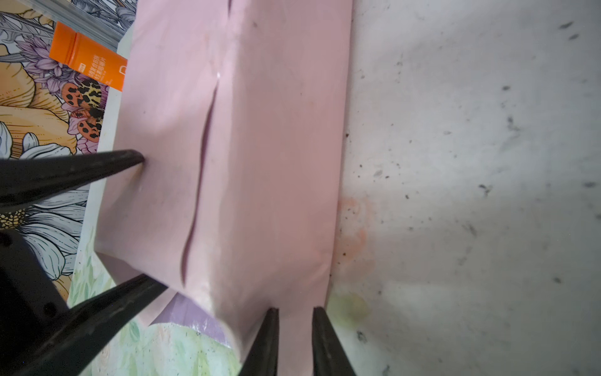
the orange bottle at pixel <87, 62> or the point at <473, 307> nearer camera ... The point at <473, 307>
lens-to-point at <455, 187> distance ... 9.3 cm
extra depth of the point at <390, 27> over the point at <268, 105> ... 4.1 cm
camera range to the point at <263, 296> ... 8.4 cm
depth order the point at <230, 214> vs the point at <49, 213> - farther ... The point at <49, 213>
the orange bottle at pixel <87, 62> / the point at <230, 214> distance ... 44.5 cm
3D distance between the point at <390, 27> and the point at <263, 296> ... 15.0 cm
